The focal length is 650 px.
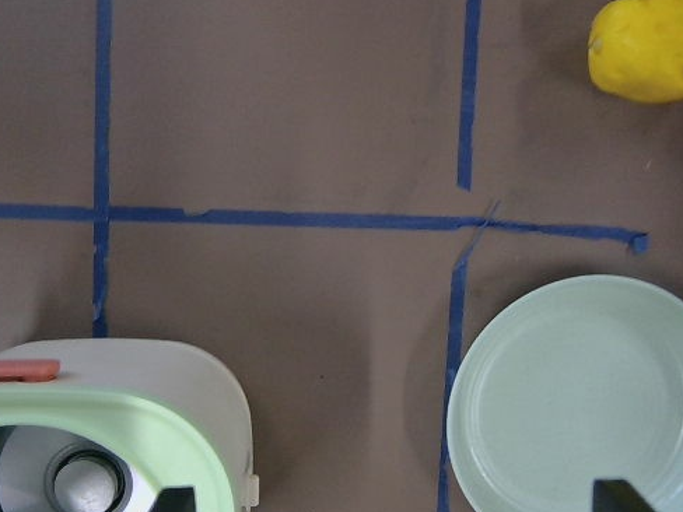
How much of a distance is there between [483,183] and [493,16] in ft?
0.368

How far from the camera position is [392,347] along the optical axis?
452 millimetres

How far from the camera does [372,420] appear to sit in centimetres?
45.6

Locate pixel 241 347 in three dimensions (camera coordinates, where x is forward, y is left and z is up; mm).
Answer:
(448, 69, -63)

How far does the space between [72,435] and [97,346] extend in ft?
0.186

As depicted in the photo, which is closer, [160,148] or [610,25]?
[610,25]

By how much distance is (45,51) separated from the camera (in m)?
0.424

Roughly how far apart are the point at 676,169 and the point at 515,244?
124mm

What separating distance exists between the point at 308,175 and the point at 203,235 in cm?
8.2

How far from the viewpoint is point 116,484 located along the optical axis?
401 mm

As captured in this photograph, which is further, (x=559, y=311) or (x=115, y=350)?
(x=559, y=311)

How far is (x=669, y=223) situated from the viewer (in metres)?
0.451

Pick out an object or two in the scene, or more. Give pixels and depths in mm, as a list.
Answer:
- open cooker [59, 472]: 399 mm

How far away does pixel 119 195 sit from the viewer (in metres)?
0.436

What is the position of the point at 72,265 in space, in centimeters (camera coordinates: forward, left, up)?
(43.8, 18.2, -0.6)

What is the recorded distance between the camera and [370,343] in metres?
0.451

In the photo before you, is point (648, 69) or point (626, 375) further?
point (626, 375)

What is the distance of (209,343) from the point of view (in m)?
0.447
